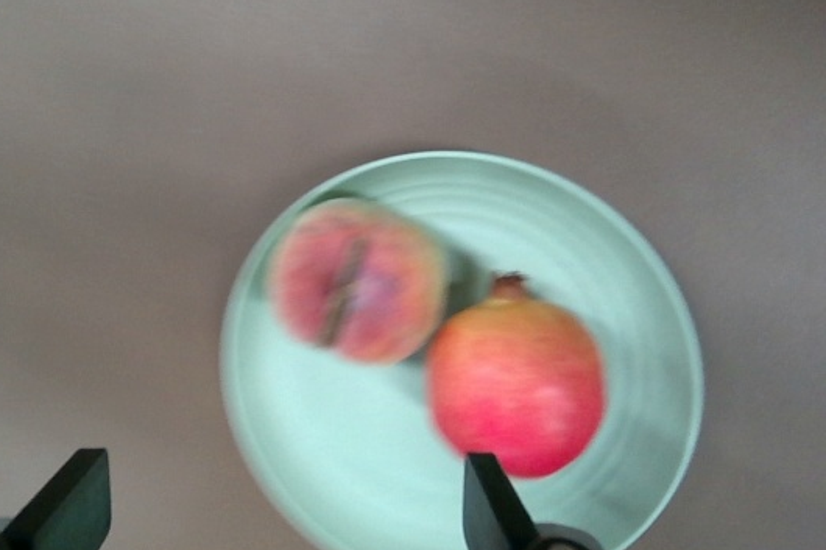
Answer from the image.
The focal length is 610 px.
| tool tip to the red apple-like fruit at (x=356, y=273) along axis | 0.08 m |
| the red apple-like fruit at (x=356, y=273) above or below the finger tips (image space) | Above |
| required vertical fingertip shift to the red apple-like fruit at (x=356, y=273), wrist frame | 0.04 m up |
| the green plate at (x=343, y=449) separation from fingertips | 0.17 m |
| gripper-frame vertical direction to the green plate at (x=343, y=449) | Down |
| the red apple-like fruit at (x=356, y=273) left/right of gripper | Right |
